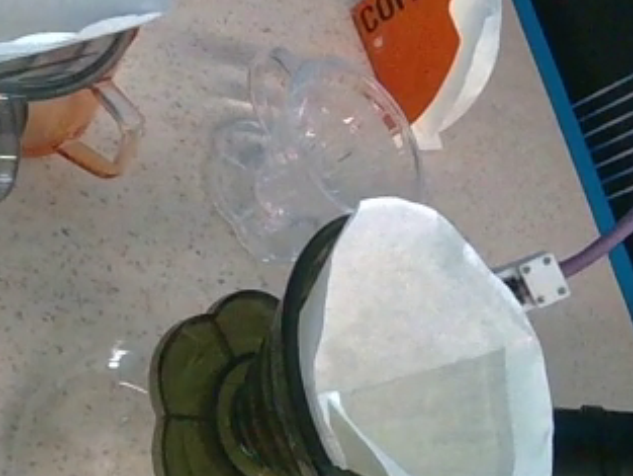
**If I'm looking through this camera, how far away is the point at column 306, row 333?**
It's roughly 21.3 centimeters from the lens.

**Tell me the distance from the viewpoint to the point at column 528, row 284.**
It's 33.5 centimeters away.

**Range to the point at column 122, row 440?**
About 37.2 centimeters.

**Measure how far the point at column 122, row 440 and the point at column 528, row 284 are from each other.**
I'd say 19.9 centimeters.

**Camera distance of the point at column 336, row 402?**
I'd estimate 20.4 centimeters.

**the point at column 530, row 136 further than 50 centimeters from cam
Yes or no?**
yes

